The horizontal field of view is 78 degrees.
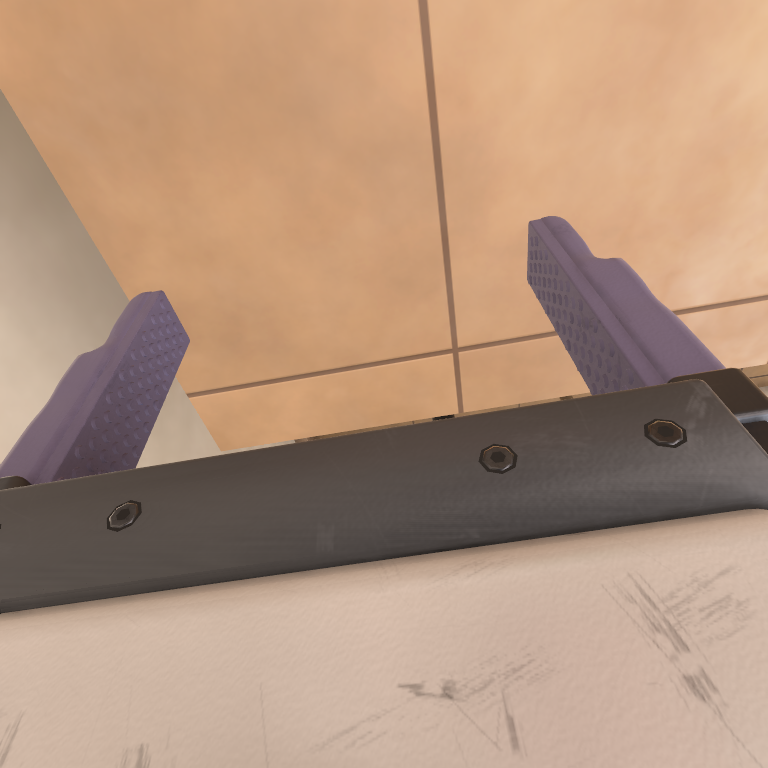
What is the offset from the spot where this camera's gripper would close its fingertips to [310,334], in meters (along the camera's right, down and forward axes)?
(-0.044, -0.006, 0.208)

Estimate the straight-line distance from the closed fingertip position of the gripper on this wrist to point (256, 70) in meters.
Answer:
0.173

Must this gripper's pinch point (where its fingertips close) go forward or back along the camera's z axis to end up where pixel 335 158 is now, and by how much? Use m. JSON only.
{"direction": "forward", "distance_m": 0.128}

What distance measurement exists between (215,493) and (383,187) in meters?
0.263

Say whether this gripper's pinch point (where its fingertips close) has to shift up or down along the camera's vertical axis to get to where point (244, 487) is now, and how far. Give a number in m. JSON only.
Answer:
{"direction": "down", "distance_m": 0.045}

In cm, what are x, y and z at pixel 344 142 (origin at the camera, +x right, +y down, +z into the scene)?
(-2.3, -13.8, 27.2)

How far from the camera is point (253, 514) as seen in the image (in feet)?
0.200

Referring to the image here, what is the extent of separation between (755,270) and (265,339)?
0.358 meters

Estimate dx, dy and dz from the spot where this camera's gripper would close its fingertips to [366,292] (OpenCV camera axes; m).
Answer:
(-0.001, -0.033, 0.187)

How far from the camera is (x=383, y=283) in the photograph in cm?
33.2

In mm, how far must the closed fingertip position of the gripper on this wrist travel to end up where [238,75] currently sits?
175

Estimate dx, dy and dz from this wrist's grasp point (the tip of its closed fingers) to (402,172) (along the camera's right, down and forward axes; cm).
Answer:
(2.2, -9.5, 13.5)

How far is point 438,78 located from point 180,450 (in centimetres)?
70.7

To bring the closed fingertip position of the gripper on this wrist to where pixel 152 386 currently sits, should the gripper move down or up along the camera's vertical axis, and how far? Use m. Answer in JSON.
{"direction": "down", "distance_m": 0.032}

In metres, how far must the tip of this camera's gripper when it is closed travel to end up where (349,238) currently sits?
0.173

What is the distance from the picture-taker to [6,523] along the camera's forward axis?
0.067m

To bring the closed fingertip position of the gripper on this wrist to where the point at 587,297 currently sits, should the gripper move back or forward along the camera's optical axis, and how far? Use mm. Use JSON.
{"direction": "back", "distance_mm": 44}

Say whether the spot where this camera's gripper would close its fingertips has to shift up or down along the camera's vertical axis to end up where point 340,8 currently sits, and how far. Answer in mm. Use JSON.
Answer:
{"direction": "up", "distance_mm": 152}

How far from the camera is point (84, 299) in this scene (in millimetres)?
618

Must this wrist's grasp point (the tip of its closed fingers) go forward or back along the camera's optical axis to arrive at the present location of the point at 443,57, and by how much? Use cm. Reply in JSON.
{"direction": "forward", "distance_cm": 9.9}
